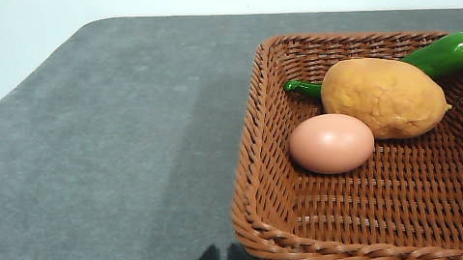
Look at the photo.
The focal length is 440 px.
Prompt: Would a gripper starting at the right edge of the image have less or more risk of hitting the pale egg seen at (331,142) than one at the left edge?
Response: More.

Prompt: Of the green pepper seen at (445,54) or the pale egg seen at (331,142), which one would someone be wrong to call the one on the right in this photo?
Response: The pale egg.

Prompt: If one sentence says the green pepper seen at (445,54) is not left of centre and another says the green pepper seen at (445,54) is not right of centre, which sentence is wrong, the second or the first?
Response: The second.

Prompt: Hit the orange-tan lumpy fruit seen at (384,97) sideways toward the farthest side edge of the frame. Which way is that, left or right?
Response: Left.

